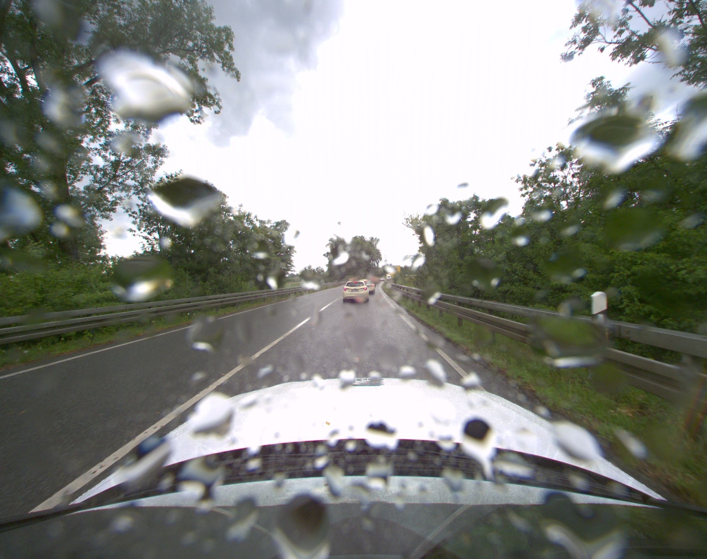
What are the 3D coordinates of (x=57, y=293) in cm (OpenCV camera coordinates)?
(-935, 48, 820)

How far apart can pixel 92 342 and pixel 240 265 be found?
21460 mm

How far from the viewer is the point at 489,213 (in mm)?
15927

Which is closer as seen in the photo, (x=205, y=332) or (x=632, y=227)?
(x=632, y=227)

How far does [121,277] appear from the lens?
1287 cm

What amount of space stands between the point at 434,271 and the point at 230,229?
45.4ft

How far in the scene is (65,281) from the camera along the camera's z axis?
819cm

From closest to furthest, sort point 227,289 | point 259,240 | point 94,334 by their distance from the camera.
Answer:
point 94,334 → point 227,289 → point 259,240

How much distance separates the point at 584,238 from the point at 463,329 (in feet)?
11.3

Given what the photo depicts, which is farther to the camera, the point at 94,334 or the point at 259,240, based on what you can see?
the point at 259,240

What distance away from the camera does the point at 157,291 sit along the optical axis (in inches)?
471

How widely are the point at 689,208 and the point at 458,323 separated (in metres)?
5.37

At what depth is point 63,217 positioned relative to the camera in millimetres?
13991

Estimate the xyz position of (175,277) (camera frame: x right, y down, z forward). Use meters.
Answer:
(-10.38, 0.00, 15.02)

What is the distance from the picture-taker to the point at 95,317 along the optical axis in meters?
8.43

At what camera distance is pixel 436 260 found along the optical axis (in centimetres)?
2054

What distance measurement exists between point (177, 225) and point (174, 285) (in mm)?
4015

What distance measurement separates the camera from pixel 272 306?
15350mm

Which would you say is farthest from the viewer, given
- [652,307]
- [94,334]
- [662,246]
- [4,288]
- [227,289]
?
[227,289]

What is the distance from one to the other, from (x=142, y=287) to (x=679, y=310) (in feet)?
55.3

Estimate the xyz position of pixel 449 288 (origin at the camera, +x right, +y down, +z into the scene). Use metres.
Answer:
(5.42, 0.64, 15.70)

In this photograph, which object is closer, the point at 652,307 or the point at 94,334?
the point at 652,307

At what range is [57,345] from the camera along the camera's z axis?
657 centimetres
